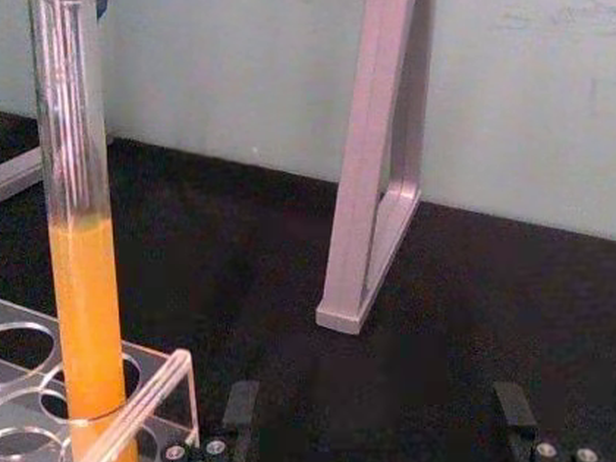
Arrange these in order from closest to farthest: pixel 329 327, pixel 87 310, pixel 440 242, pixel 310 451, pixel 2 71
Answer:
pixel 87 310
pixel 310 451
pixel 329 327
pixel 440 242
pixel 2 71

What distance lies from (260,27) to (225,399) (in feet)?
0.952

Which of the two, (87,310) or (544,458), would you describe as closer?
(544,458)

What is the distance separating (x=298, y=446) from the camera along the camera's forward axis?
261 millimetres

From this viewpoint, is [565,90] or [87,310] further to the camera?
[565,90]

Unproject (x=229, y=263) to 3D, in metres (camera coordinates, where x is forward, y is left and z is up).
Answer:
(0.378, 0.050, -0.021)

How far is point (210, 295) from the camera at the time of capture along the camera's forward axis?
350 millimetres

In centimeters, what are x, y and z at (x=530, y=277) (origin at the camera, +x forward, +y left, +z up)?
(37.2, -14.7, -3.1)

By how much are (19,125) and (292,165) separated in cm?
26.6

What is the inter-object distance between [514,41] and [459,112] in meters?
0.062

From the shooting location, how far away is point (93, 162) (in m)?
0.178

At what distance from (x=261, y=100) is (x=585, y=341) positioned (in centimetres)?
30.4

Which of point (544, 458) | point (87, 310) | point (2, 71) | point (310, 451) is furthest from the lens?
point (2, 71)

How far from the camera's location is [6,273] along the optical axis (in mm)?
360

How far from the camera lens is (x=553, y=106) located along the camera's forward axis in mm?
393

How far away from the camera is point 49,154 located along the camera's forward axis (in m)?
0.176

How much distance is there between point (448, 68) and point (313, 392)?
0.251 meters

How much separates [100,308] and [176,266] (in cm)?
18.8

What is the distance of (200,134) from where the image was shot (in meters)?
0.513

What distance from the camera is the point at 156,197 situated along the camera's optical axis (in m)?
0.451

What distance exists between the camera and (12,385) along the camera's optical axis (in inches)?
7.83

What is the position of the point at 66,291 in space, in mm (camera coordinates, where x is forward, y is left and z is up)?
(184, 74, -18)
